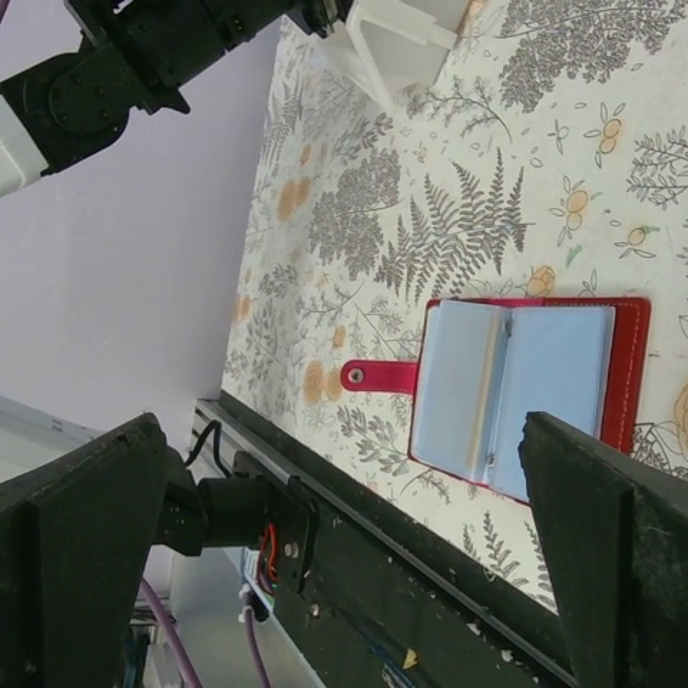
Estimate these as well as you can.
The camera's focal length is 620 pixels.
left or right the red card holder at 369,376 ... right
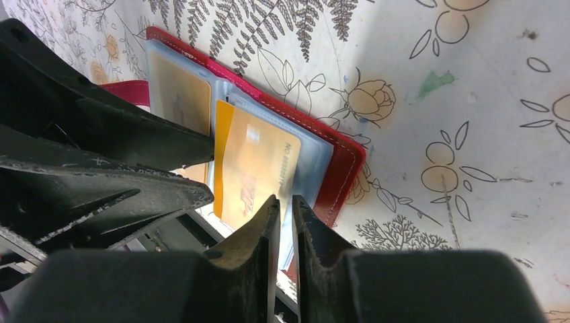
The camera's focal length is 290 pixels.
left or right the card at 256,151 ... left
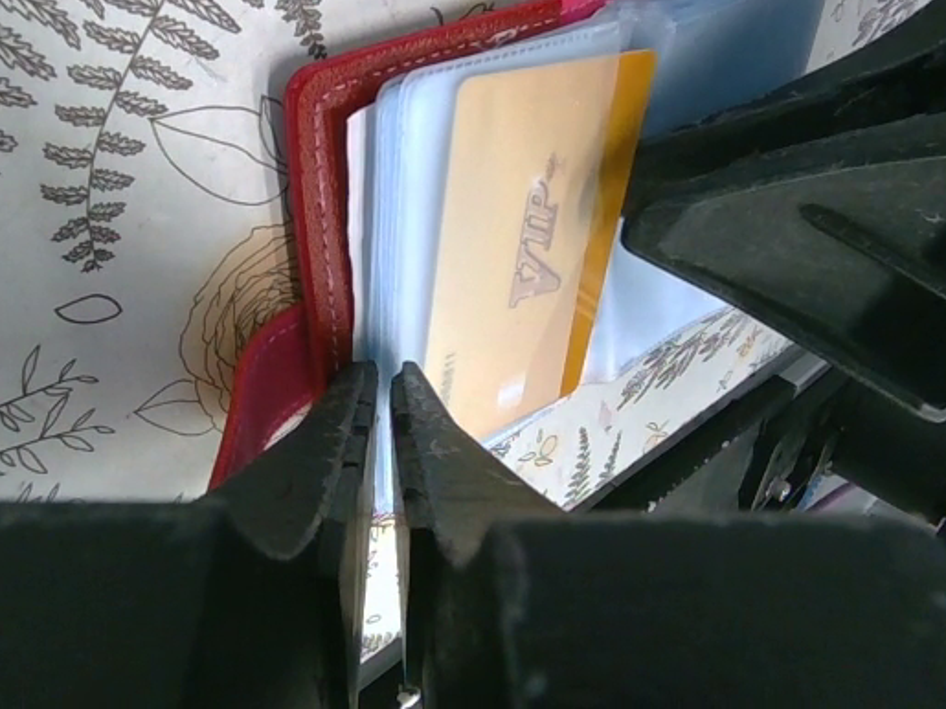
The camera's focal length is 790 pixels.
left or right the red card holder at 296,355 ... left
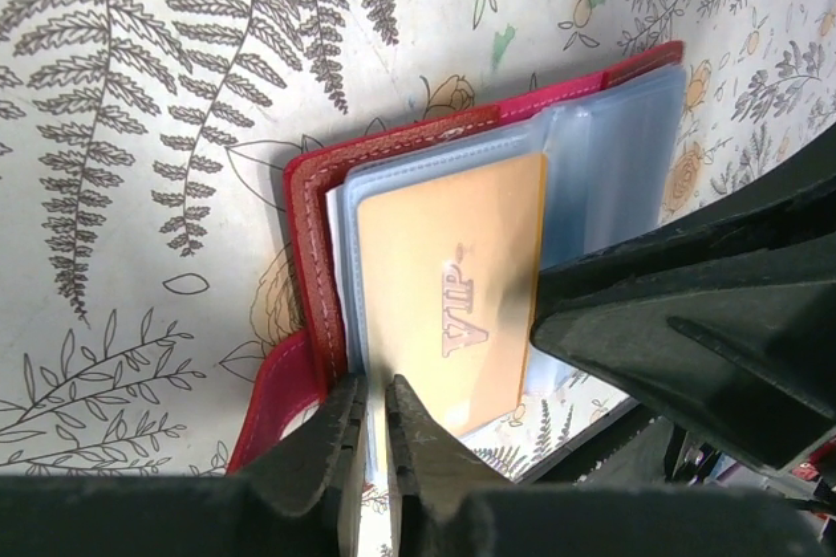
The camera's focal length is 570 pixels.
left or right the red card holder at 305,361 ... left
